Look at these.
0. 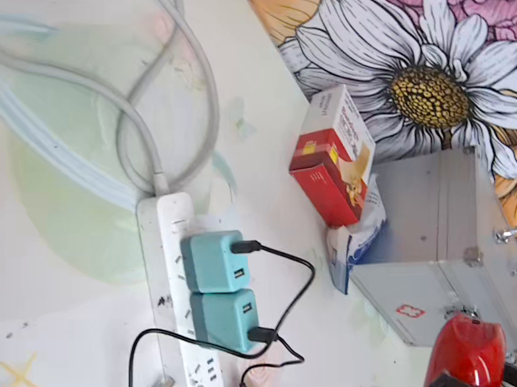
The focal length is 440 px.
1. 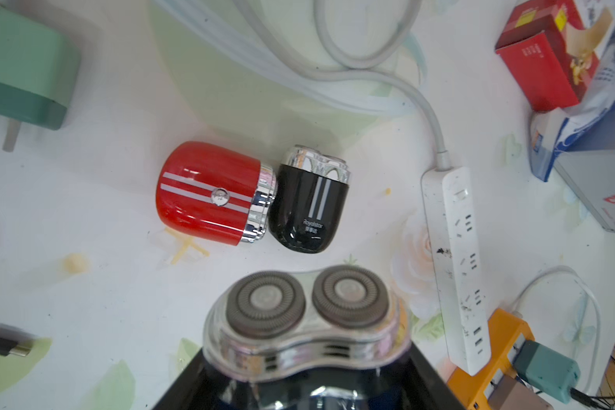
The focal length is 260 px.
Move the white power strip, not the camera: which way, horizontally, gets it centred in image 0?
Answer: right
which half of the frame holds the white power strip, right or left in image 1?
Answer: right
